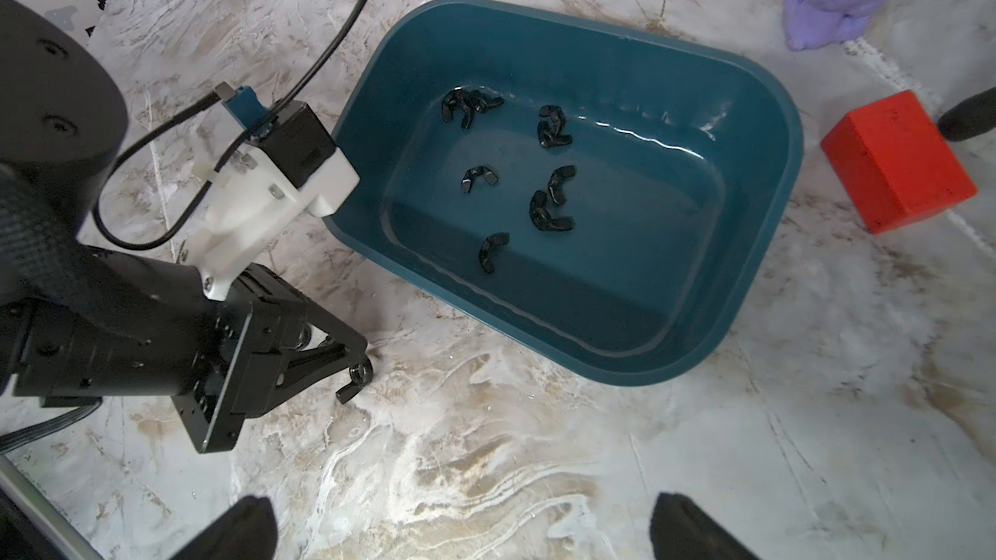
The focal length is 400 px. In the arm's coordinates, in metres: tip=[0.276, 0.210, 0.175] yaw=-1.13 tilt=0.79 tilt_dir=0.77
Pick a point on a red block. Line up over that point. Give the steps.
Red block: pixel (892, 159)
Where the gripper would land: (550, 452)
Gap right in the image ≈ 0.177 m
Gap up in the image ≈ 0.134 m
Image right, in the arm's axes = (cos(yaw), sin(yaw)) = (cos(-1.13), sin(-1.13)) = (0.427, -0.904)
Image up, in the arm's axes = (-sin(yaw), cos(yaw)) = (0.904, 0.427)
Move = gap right · image right + gap up · image up = 0.177 · (0.427, -0.904) + 0.134 · (0.904, 0.427) = (0.197, -0.103) m
New position = tip + move = (0.276, 0.210) + (0.197, -0.103) = (0.473, 0.107) m
Length of the move = √(0.197² + (-0.103)²) = 0.222 m
Lined up before the move (within 0.02 m)? 0.222 ≥ 0.02, so no
